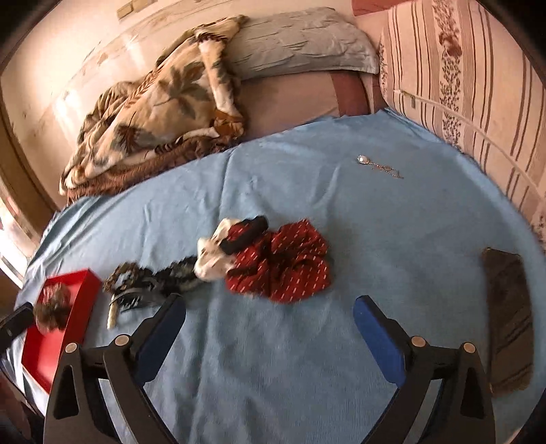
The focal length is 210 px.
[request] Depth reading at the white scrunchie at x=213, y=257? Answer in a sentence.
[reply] The picture puts the white scrunchie at x=213, y=257 at a depth of 0.200 meters.
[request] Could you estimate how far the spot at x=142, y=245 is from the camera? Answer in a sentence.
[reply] From the lens, the spot at x=142, y=245 is about 0.304 meters away.
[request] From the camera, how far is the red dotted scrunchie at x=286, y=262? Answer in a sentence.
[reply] Seen from the camera, the red dotted scrunchie at x=286, y=262 lies at a depth of 0.182 meters.
